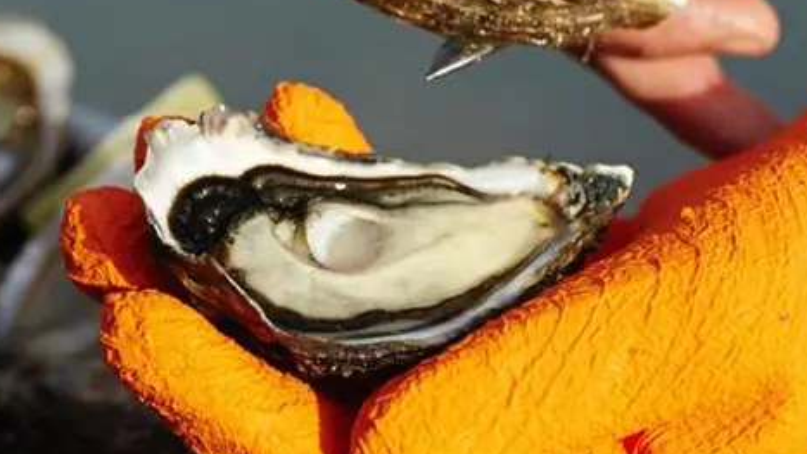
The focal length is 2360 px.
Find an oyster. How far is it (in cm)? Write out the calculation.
Location: (360, 240)
Edge pixels: (149, 223), (586, 251)
Apparent size = √((586 − 149)² + (251 − 223)²) = 438 px
True size ≈ 8.3 cm
Depth = focal length × true size ÷ apparent size = 2360 × 8.3 ÷ 438 = 44.7 cm
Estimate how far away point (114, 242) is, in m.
0.455
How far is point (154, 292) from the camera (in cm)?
44.4
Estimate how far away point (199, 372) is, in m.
0.439
